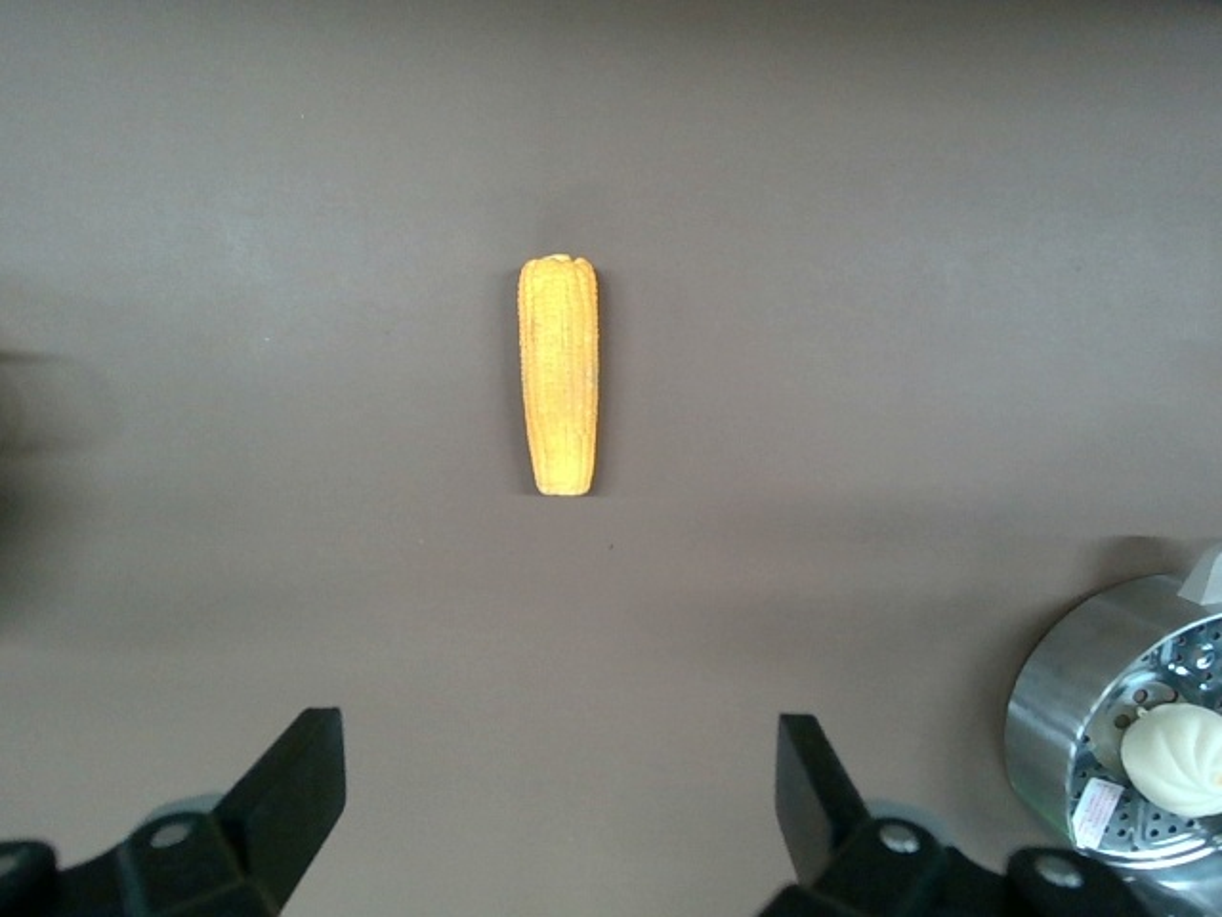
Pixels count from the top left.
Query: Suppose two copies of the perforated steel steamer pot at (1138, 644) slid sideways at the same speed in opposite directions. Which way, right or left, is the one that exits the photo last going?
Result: Left
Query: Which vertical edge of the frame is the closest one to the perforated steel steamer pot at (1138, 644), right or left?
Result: Right
